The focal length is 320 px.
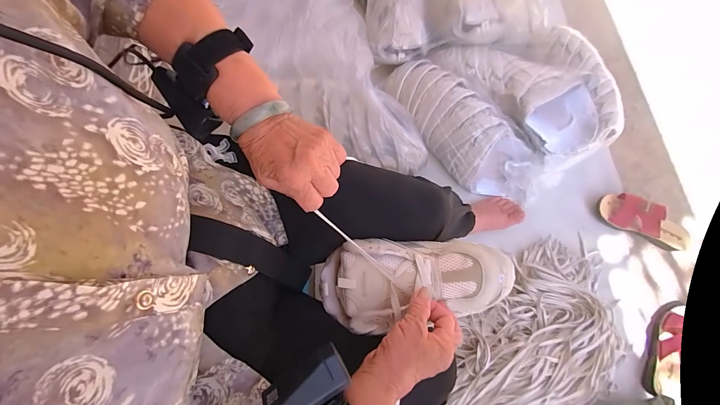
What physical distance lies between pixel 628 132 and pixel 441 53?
594 millimetres

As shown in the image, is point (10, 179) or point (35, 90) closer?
point (10, 179)

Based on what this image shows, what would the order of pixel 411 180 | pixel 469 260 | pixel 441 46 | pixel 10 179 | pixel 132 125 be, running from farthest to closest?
pixel 441 46
pixel 411 180
pixel 469 260
pixel 132 125
pixel 10 179

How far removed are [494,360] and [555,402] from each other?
0.134m

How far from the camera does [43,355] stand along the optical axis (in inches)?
5.64

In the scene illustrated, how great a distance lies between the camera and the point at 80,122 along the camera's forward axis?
0.172 m

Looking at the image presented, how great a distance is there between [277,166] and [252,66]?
0.095m

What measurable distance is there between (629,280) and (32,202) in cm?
106.4

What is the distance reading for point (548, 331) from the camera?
699 mm

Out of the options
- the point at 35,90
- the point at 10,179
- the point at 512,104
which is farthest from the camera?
the point at 512,104

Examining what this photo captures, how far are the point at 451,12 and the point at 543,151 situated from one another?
15.20 inches

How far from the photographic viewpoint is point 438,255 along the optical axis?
0.401 m

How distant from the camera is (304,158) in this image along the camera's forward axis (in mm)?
295

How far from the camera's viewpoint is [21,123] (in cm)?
14.6

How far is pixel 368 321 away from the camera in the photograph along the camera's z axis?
0.370m

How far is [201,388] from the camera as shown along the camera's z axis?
0.860 feet

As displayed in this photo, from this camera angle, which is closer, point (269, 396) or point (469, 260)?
point (269, 396)

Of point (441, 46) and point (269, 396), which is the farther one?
point (441, 46)

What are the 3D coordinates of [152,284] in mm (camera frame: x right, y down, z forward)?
(-114, 45, 179)

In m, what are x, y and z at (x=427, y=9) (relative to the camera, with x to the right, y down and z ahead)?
(0.164, -0.470, 0.791)

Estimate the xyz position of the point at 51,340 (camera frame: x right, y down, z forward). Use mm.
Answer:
(-137, 62, 145)

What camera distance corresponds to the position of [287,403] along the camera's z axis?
24.9cm

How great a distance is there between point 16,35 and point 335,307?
35.7 cm
